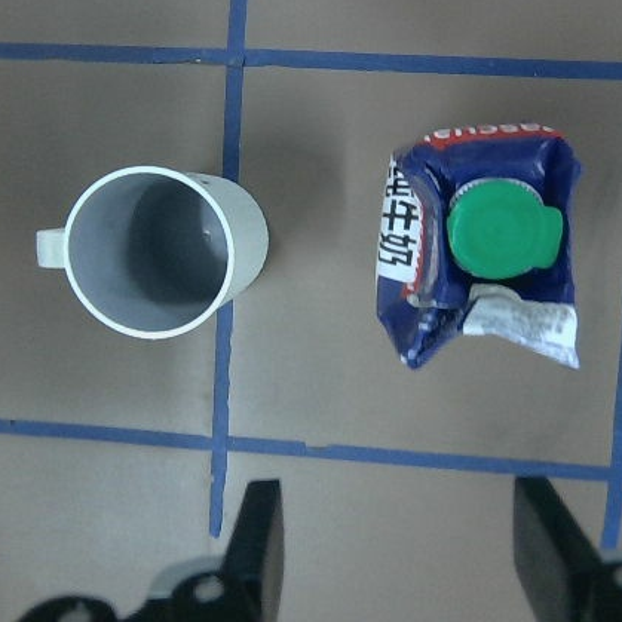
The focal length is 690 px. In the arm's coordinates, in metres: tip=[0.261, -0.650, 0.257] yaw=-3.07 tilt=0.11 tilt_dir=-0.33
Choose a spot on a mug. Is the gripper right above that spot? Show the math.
Mug: pixel (159, 244)
Going straight down, the gripper lands at: (409, 339)
Error right in the image ≈ -0.151 m
Error up in the image ≈ 0.060 m
Image right, in the arm's axes = (cos(yaw), sin(yaw)) = (cos(-3.07), sin(-3.07)) = (-0.997, -0.072)
Image up, in the arm's axes = (-sin(yaw), cos(yaw)) = (0.072, -0.997)
Move = error right × image right + error up × image up = -0.151 × (-0.997, -0.072) + 0.060 × (0.072, -0.997) = (0.155, -0.049) m
New position = tip + move = (0.261, -0.650) + (0.155, -0.049) = (0.416, -0.699) m
Length of the move = √(0.155² + (-0.049)²) = 0.163 m
Lined up (within 0.02 m)? 0.163 ≥ 0.02, so no
